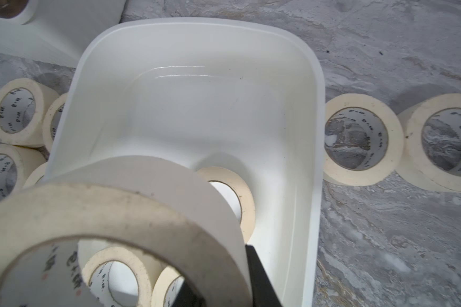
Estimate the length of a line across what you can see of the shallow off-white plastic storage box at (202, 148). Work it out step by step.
Actual span ≈ 34.2 cm
Edges: (64, 108), (321, 183)
Span in pixels = √((321 - 64)² + (183 - 108)²) = 268 px
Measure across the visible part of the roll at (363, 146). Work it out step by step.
Actual span ≈ 11.9 cm
Edges: (362, 185), (365, 94)
Span in pixels = √((365 - 362)² + (185 - 94)²) = 91 px
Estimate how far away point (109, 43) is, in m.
0.281
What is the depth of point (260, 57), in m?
0.265
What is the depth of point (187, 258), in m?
0.057
